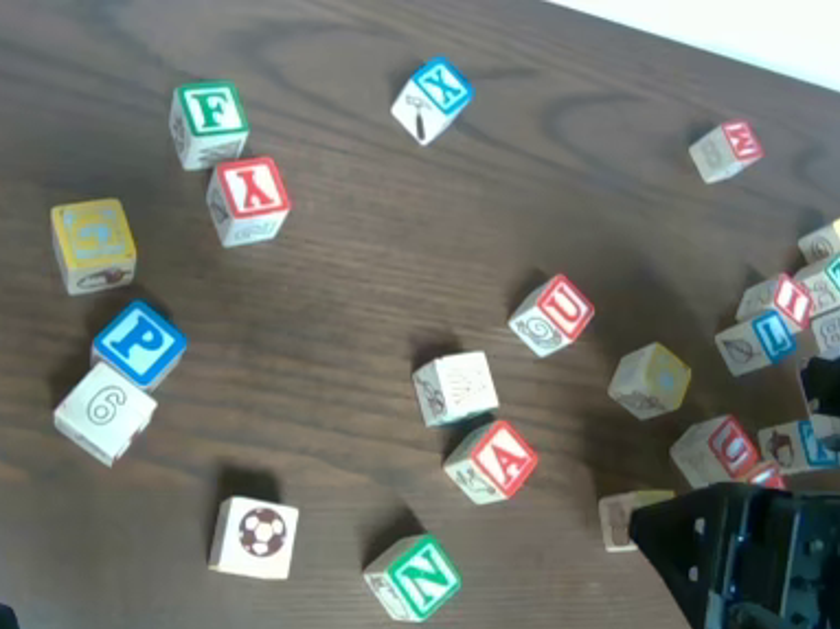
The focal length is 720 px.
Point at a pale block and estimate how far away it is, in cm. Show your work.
Position in the image: (257, 524)
Edges: (216, 532), (292, 544)
Size in the image = √((292 − 216)² + (544 − 532)²) = 77 px
True size ≈ 3.3 cm
Distance = focal length × true size ÷ size in the image = 720 × 3.3 ÷ 77 = 30.9 cm
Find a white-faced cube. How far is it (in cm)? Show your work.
Position in the image: (437, 90)
Edges: (404, 127), (458, 73)
Size in the image = √((458 − 404)² + (127 − 73)²) = 76 px
True size ≈ 4.3 cm
Distance = focal length × true size ÷ size in the image = 720 × 4.3 ÷ 76 = 40.7 cm
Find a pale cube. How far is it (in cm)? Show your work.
Position in the image: (555, 314)
Edges: (525, 343), (578, 290)
Size in the image = √((578 − 525)² + (343 − 290)²) = 75 px
True size ≈ 4.1 cm
Distance = focal length × true size ÷ size in the image = 720 × 4.1 ÷ 75 = 39.4 cm
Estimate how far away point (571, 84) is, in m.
0.493
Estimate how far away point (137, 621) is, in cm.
30.5
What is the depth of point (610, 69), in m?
0.511
